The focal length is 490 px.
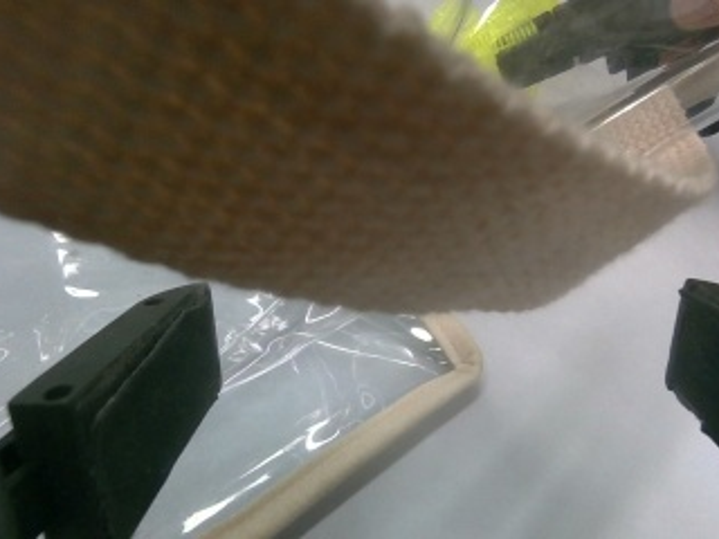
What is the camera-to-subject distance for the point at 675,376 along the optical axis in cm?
8.5

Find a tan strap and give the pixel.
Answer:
(255, 144)

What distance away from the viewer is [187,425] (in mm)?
81

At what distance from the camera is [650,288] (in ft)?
0.695

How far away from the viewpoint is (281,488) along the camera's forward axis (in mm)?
124

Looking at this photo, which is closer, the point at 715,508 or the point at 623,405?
the point at 715,508

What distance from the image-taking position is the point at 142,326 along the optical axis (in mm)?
73

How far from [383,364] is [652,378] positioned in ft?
0.341

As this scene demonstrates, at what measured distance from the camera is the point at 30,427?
0.183 feet

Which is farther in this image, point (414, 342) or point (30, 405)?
point (414, 342)

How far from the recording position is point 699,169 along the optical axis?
3.63 inches

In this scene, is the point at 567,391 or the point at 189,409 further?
the point at 567,391

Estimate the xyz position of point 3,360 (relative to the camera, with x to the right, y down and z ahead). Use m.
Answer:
(-0.106, 0.027, 0.151)

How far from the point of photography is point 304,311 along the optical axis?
173 millimetres

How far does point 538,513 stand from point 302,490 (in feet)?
0.225

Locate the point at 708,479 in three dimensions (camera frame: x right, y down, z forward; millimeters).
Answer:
(113, 68, 149)

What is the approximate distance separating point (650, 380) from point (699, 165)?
11.1 cm

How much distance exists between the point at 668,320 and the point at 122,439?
21.2cm
